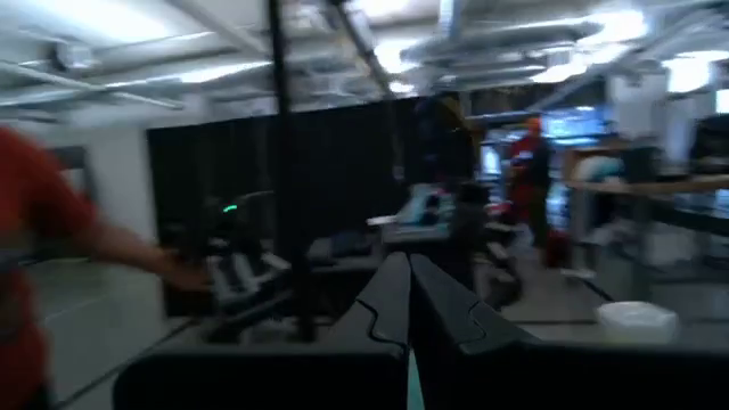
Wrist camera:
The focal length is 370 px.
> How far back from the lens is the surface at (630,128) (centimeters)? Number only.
461.7
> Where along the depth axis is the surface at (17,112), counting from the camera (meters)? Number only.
4.231
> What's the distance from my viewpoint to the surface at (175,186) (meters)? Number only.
2.900
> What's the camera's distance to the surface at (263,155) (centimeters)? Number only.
292.4
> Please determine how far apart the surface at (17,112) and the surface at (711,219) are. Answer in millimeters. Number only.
6645
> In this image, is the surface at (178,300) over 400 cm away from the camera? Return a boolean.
False
